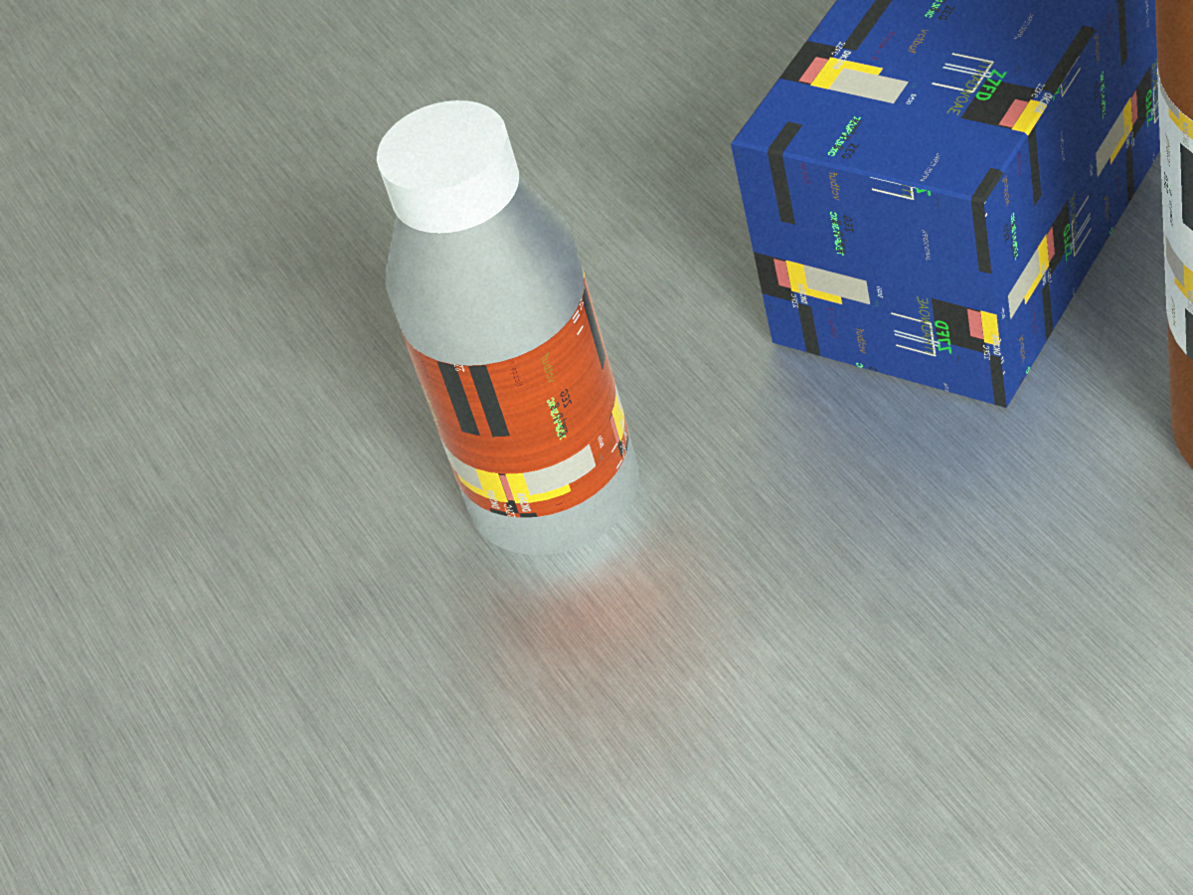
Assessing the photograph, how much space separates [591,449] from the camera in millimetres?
595

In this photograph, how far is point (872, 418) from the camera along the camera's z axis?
623 millimetres

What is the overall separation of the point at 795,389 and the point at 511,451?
9.0 centimetres

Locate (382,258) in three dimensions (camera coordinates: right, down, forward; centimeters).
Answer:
(-6.2, -5.5, 70.3)

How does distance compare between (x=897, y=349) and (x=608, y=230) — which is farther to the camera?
(x=608, y=230)

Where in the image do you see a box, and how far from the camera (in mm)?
(946,179), 570 mm

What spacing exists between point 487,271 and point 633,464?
3.56 inches

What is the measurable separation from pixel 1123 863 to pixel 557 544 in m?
0.17

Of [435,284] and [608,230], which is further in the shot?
[608,230]

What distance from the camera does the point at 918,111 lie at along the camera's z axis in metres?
0.59

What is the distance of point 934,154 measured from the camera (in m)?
0.58

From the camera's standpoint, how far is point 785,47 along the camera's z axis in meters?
0.73

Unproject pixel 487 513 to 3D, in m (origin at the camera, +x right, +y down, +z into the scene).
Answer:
(-0.027, 0.017, 0.610)

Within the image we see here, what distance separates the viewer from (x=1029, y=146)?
0.58 metres

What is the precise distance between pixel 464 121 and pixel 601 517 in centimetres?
11.6

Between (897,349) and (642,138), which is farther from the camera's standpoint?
(642,138)

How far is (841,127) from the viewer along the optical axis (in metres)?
0.59

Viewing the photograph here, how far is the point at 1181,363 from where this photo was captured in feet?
1.86
